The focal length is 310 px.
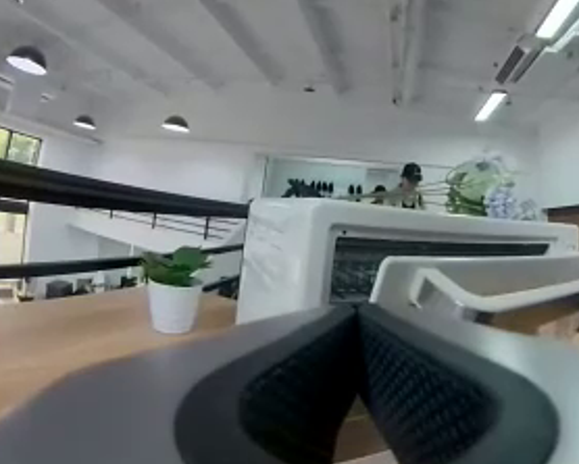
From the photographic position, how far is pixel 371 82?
5471 mm

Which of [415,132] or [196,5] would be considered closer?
[196,5]

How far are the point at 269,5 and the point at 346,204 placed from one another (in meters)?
4.641

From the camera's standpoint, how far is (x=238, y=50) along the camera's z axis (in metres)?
5.065

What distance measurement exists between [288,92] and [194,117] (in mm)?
2236

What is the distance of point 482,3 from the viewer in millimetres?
2430

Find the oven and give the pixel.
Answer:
(305,248)

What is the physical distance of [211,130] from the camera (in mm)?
6699

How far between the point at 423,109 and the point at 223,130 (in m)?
4.303

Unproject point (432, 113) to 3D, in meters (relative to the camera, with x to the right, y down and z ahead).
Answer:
(2.848, -2.326, 5.527)

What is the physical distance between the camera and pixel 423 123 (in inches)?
220.42

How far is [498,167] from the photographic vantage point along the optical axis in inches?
13.30

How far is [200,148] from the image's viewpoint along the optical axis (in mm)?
6805

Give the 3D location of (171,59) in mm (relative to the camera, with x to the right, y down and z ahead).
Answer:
(-2406, -3185, 5418)

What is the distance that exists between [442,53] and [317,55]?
79.73 inches

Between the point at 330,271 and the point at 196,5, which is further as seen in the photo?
the point at 196,5

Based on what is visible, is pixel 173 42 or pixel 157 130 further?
pixel 157 130

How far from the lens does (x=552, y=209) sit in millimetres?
4384
